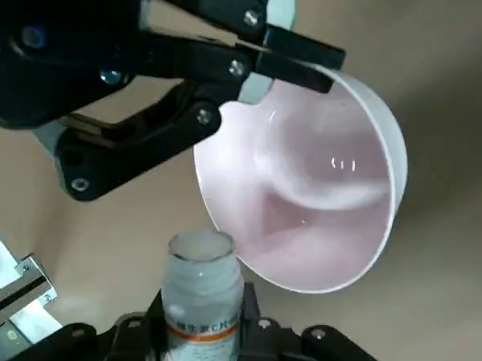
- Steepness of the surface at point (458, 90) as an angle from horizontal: 0°
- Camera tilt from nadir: 13°
